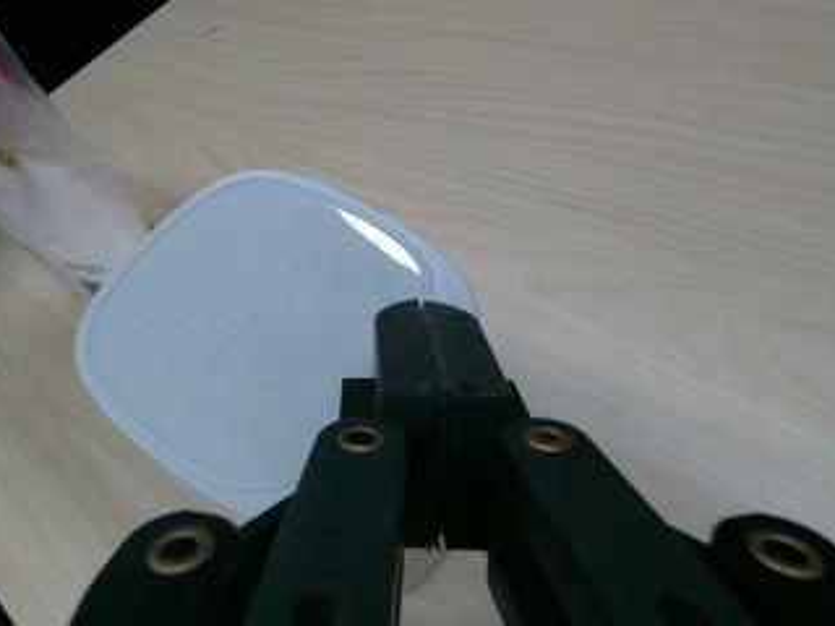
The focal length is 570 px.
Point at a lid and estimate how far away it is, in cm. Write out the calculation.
Pixel: (225, 332)
Edges: (138, 443), (376, 212)
Span in pixels = √((376 − 138)² + (443 − 212)²) = 332 px
Actual span ≈ 8.6 cm
Distance from the camera = focal length × actual span ÷ span in pixels = 570 × 8.6 ÷ 332 = 14.8 cm
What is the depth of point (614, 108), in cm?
31.0
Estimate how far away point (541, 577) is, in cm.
6.5
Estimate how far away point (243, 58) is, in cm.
45.7
